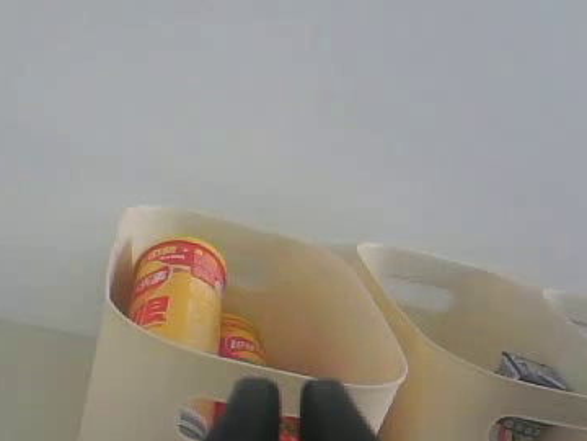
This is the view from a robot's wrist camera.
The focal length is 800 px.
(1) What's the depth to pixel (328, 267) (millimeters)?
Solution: 625
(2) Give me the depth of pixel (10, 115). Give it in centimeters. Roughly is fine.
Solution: 63
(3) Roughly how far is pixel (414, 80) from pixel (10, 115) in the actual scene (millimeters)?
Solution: 321
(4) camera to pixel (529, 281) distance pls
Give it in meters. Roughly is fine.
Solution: 0.75
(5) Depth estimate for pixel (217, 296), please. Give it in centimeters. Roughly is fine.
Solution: 58
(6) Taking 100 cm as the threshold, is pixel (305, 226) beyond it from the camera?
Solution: No.
